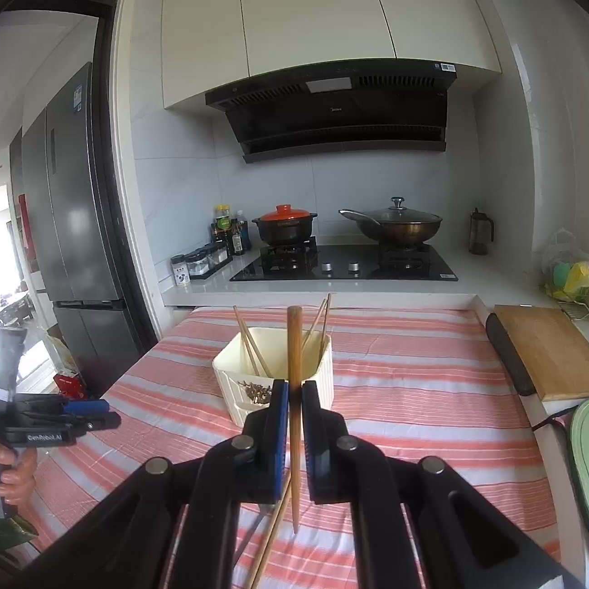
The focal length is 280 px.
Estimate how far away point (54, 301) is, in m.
1.175
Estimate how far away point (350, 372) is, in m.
0.533
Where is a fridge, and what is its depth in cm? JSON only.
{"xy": [67, 209], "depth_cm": 84.0}
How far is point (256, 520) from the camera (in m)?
0.283
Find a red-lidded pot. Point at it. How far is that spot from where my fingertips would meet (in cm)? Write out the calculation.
Where the fingertips would meet: at (295, 389), depth ≈ 12.9 cm
Red-lidded pot: at (286, 225), depth ≈ 96.2 cm
Ahead = object depth − fingertip depth = 96.2 − 12.9 = 83.3 cm
Right of the fingertips ≈ -2.3 cm
Down from the fingertips ≈ -34.8 cm
Straight-line distance = √(ahead² + right² + down²) = √(83.3² + (-2.3)² + (-34.8)²) = 90.3 cm
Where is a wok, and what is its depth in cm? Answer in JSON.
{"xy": [399, 225], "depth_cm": 79.5}
